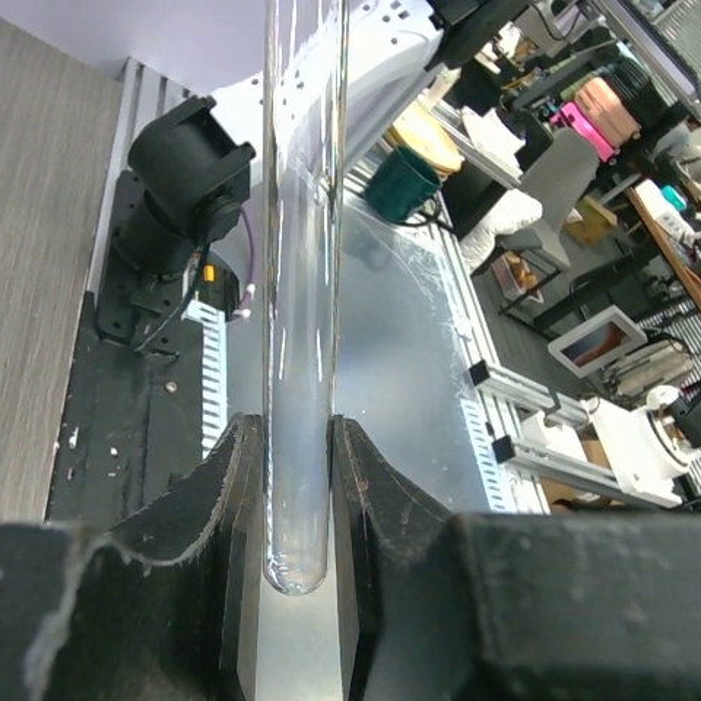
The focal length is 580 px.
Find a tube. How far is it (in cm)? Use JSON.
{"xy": [305, 29], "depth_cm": 11.8}
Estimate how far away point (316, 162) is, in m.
0.123
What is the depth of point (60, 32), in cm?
62.6
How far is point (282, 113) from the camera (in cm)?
12.2
